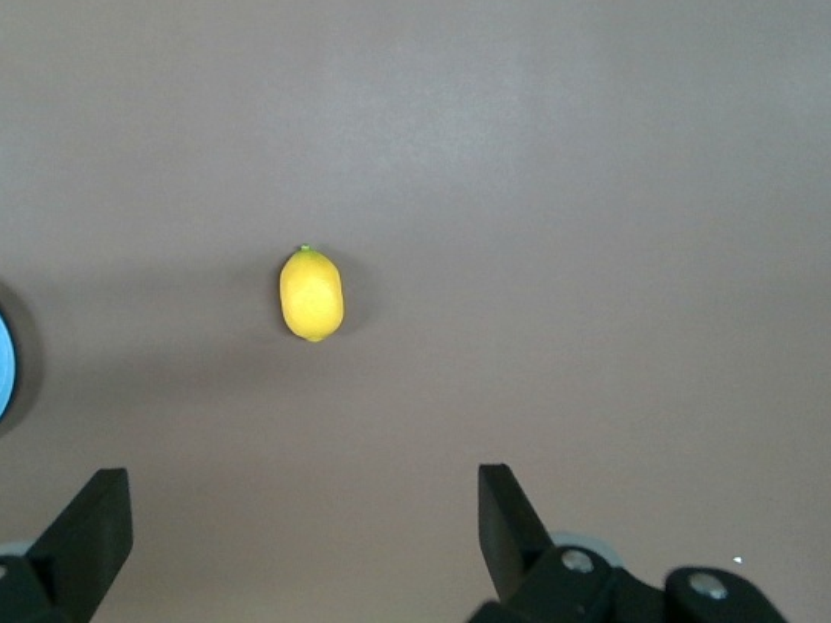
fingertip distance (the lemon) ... 38 centimetres
